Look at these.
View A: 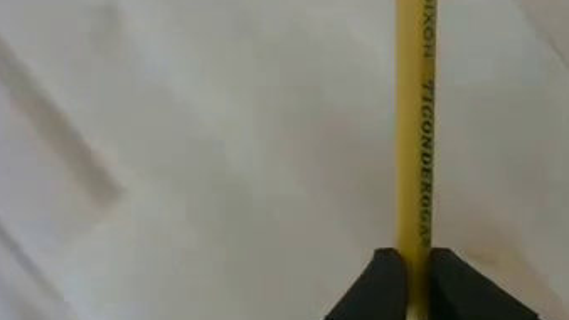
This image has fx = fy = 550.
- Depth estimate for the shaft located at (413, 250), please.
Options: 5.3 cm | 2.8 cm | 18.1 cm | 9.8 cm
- 9.8 cm
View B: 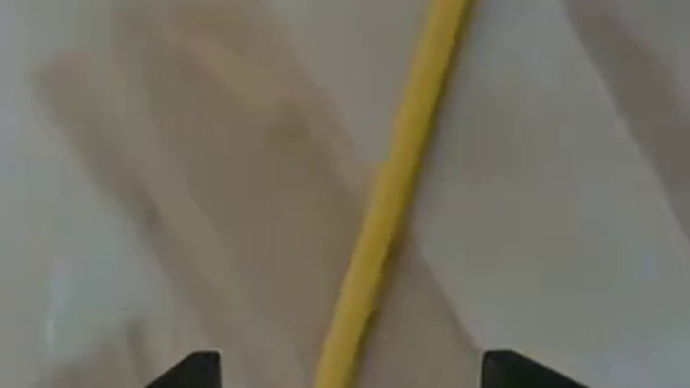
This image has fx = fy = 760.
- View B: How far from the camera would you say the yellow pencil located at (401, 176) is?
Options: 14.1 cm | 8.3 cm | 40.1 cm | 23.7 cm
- 14.1 cm
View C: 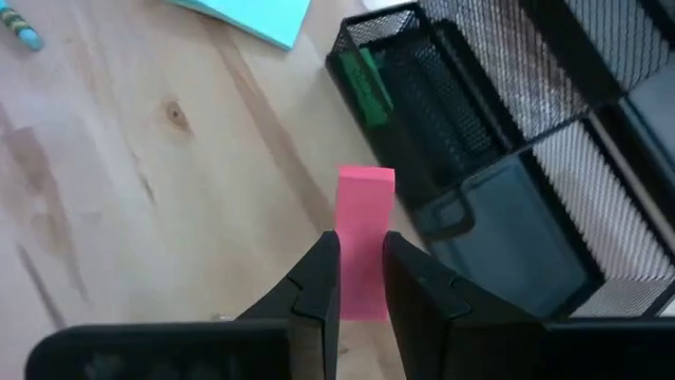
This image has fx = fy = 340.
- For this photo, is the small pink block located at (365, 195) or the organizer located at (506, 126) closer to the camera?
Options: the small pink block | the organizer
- the small pink block
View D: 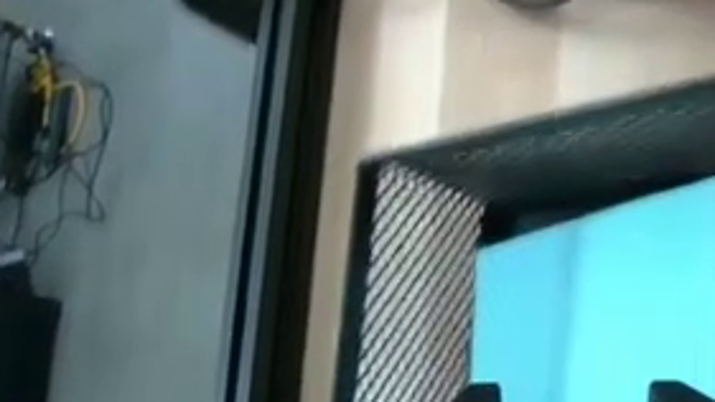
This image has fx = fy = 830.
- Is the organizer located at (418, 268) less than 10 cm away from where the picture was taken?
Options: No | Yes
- No
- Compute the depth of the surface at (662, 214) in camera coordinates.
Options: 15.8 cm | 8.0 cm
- 15.8 cm
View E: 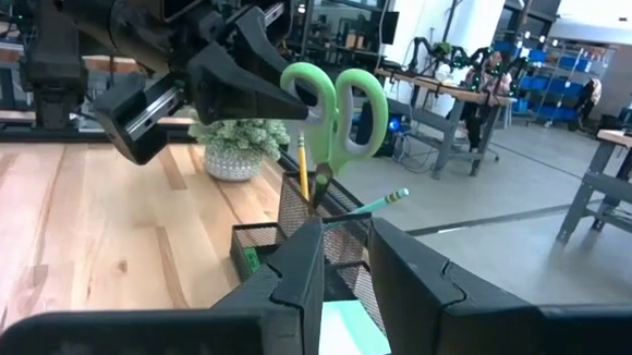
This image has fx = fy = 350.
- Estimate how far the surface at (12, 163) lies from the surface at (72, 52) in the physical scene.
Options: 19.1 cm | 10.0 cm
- 19.1 cm
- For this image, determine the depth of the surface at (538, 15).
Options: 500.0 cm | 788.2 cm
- 500.0 cm
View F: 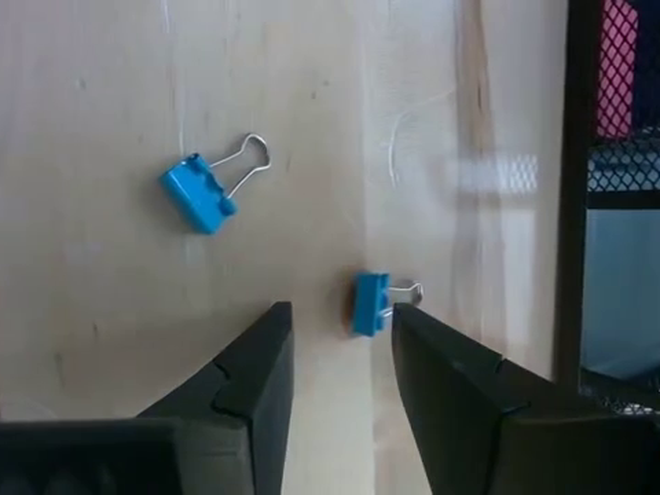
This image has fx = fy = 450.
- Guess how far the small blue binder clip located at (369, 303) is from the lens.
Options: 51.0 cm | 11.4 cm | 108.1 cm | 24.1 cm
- 11.4 cm
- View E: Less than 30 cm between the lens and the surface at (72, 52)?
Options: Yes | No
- No
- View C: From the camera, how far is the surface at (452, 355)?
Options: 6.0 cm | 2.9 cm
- 6.0 cm
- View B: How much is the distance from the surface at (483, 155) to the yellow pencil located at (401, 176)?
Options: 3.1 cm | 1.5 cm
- 1.5 cm
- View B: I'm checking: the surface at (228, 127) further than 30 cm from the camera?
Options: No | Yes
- No
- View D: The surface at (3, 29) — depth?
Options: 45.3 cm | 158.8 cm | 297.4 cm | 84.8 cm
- 297.4 cm
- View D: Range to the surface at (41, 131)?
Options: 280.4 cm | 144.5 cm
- 280.4 cm
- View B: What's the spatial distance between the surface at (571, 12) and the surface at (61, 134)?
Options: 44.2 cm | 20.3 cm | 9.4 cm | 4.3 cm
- 9.4 cm
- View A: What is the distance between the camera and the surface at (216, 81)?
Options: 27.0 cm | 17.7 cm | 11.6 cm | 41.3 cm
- 17.7 cm
